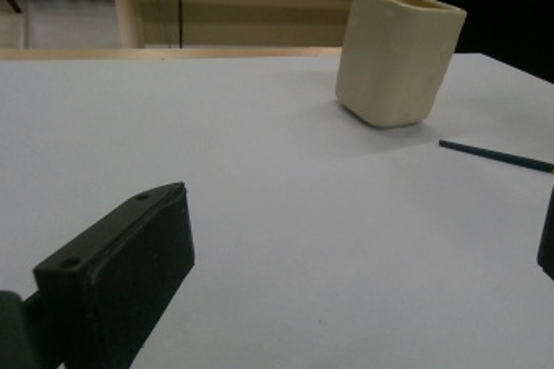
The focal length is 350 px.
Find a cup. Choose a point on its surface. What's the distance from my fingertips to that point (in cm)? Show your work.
Where the fingertips would meet: at (360, 197), depth ≈ 11.2 cm
Cup: at (404, 29), depth ≈ 27.8 cm
Ahead = object depth − fingertip depth = 27.8 − 11.2 = 16.6 cm
Right of the fingertips ≈ 5.0 cm
Down from the fingertips ≈ -13.0 cm
Total distance = √(ahead² + right² + down²) = √(16.6² + 5.0² + (-13.0)²) = 21.7 cm
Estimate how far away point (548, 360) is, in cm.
17.0
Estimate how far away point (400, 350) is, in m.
0.16
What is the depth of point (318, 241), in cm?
20.5
